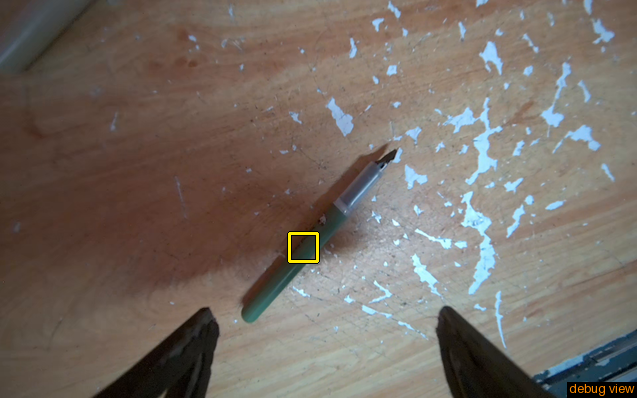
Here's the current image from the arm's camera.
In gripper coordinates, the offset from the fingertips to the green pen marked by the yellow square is 1.1 centimetres to the left, 0.7 centimetres up and 3.5 centimetres forward.
